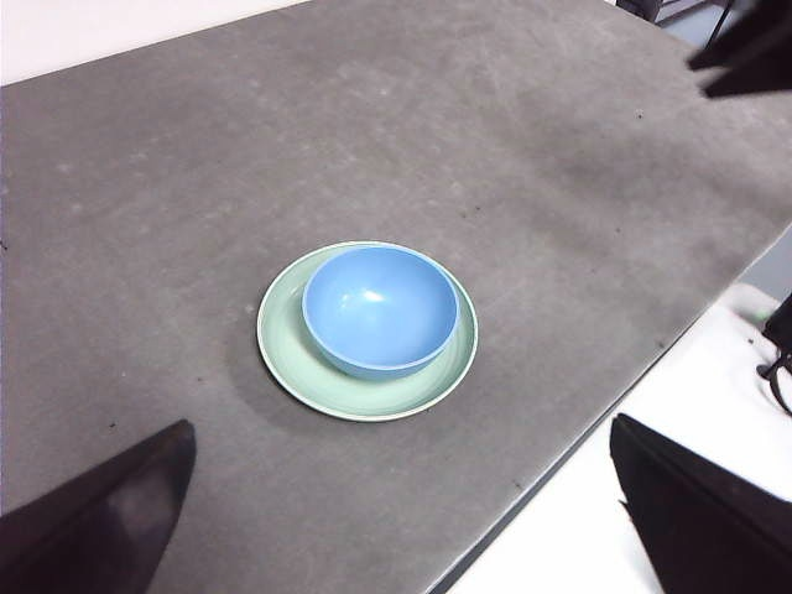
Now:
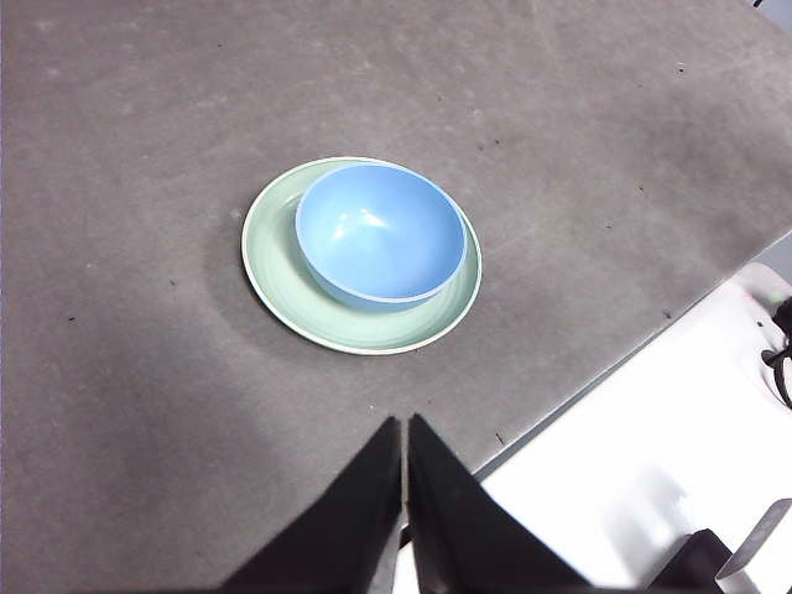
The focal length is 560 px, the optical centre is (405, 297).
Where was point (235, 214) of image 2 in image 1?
[249, 309]
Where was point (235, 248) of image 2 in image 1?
[252, 339]
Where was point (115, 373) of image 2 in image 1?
hidden
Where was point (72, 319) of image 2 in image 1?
[113, 426]
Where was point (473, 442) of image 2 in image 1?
[492, 491]
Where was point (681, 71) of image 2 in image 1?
[640, 117]
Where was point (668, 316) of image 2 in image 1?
[661, 345]
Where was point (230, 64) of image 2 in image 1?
[231, 177]
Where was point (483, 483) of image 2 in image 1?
[506, 529]
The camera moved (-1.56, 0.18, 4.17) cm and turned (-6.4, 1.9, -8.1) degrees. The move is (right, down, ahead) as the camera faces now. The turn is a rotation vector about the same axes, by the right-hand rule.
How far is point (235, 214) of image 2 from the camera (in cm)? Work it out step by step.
In image 1: (249, 309)
Lens distortion: small
Without the rotation = (249, 309) rotated by (6.4, -1.9, 8.1) degrees = (232, 222)
Disparity in y = 222 - 214 = 8 px, too small to triangulate
Depth ≈ 48.7 cm
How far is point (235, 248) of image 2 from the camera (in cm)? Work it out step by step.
In image 1: (252, 339)
Lens distortion: small
Without the rotation = (252, 339) rotated by (6.4, -1.9, 8.1) degrees = (232, 253)
Disparity in y = 253 - 248 = 5 px, too small to triangulate
Depth ≈ 47.0 cm
